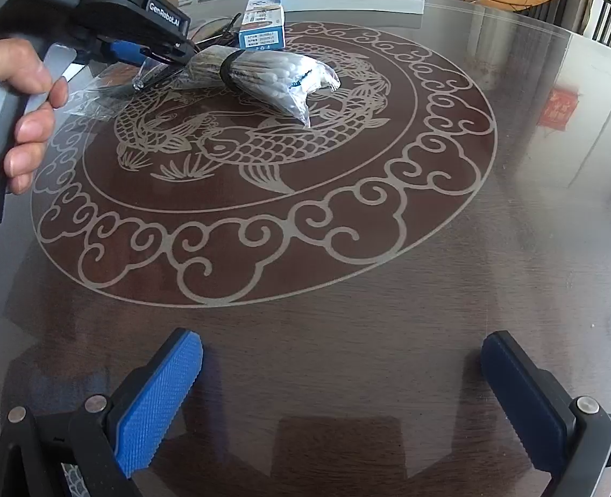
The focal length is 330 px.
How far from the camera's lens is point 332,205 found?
157 millimetres

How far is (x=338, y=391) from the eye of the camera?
0.361ft

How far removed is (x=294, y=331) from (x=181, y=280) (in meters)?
0.056

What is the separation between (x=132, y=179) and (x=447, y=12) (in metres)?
0.446

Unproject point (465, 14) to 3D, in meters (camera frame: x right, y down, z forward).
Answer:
(0.218, -0.331, 0.341)

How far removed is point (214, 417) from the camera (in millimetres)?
108

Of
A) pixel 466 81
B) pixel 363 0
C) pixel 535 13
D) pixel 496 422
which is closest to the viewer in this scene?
pixel 496 422

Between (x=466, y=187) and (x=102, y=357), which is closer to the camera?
(x=102, y=357)

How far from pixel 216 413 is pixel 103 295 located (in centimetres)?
8.1

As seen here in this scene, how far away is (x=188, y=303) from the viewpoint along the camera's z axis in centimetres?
13.4

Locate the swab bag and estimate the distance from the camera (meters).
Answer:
(274,83), 0.178 meters

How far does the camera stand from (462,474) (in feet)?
0.284

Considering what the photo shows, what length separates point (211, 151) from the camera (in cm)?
18.8

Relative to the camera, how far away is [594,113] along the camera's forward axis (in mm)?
202

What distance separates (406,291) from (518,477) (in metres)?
0.091

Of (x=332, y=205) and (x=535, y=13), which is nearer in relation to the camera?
(x=332, y=205)

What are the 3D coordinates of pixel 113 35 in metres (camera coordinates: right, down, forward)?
(-0.118, -0.122, 0.141)

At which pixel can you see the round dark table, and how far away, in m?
[549,245], 0.133 m

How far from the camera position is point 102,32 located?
13.1 centimetres
